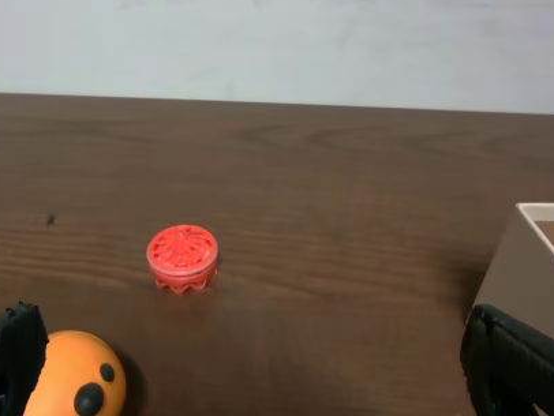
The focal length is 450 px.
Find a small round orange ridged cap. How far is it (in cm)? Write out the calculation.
Position in the image: (182, 247)
Opposite edges: (148, 259), (216, 259)
Span in the image = 216 − 148 = 68 px
Physical span ≈ 4.9 cm
Distance = focal length × physical span ÷ span in the image = 450 × 4.9 ÷ 68 = 32.4 cm
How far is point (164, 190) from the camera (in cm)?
43.3
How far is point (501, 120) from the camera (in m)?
0.583
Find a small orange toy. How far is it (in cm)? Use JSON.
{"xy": [82, 381], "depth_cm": 19.6}
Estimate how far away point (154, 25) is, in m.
0.566
